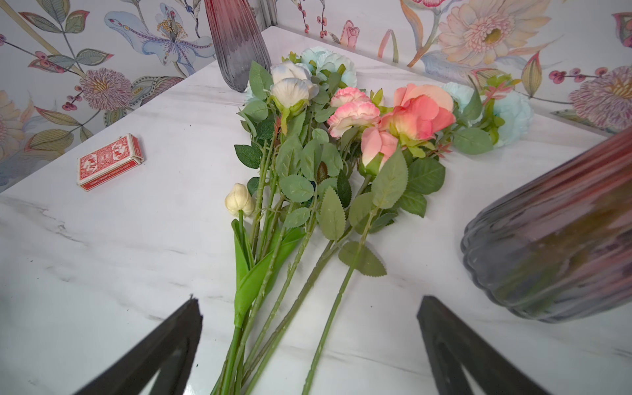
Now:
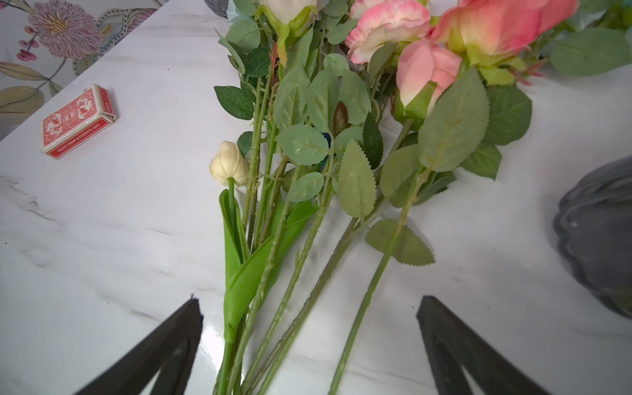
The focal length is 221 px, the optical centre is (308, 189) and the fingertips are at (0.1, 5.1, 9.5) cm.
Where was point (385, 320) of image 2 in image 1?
[353, 316]
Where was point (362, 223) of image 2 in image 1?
[336, 244]
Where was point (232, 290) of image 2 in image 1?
[241, 289]
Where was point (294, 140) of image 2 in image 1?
[290, 185]
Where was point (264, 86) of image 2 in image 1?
[269, 146]
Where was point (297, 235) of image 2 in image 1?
[290, 252]
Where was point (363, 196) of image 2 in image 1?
[336, 225]
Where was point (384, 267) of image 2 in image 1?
[350, 276]
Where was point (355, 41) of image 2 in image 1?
[333, 123]
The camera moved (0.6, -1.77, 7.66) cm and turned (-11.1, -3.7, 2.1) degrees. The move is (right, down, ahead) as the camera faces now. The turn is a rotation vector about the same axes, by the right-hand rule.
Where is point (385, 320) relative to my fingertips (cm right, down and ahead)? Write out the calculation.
Same point in image 1: (353, 316)
Lens distortion: small
With the camera's turn undone = (353, 316) rotated by (11.1, 3.7, -2.1) degrees = (367, 264)
Shift in y = 264 - 320 = -56 px
Pixels from centre = 264 - 189 = 75 px
Depth = (focal length * move down - pixels from centre * move ahead) / shift = (221 * (-1.77) - 75 * 7.66) / (-56) = (-391.17 - 574.5) / (-56) = -965.67 / (-56) = 17.2 cm
Right of the camera ~ 6.0 cm
Down from the camera ~ 9.5 cm
Offset = (right, down, depth) - fingertips = (6.0, 9.5, 17.2) - (0.1, 5.1, 9.5) = (5.9, 4.4, 7.7) cm
Between the fingers? no
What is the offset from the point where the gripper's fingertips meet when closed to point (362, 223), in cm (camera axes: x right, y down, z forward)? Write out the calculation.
Same point in image 1: (336, 244)
Lens distortion: small, but non-square pixels can throw off triangulation
Estimated depth ~ 16.8 cm
Right of the camera ~ 4.1 cm
Down from the camera ~ 2.4 cm
Offset = (right, down, depth) - fingertips = (4.1, 2.4, 16.8) - (0.1, 5.1, 9.5) = (4.0, -2.7, 7.3) cm
Between the fingers? no
